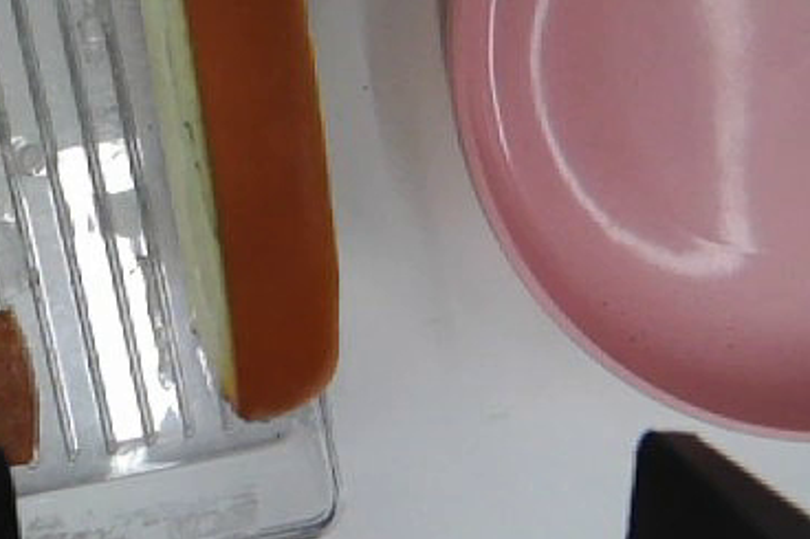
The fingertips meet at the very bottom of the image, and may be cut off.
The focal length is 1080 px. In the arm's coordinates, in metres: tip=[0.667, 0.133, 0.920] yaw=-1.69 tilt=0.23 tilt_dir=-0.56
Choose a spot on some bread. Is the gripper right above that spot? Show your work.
Bread: pixel (245, 126)
Spot straight below the gripper: (276, 371)
Offset right in the picture ~ -0.006 m
Offset up in the picture ~ 0.040 m
Picture right, in the arm's axes = (cos(yaw), sin(yaw)) = (cos(-1.69), sin(-1.69)) = (-0.119, -0.993)
Picture up, in the arm's axes = (-sin(yaw), cos(yaw)) = (0.993, -0.119)
Move = offset right * picture right + offset up * picture up = -0.006 * (-0.119, -0.993) + 0.040 * (0.993, -0.119) = (0.040, 0.001) m
Target = tip + move = (0.667, 0.133) + (0.040, 0.001) = (0.707, 0.134) m
Length of the move = sqrt(0.040**2 + 0.001**2) = 0.040 m
Lined up (within 0.02 m)? 0.040 >= 0.02, so no
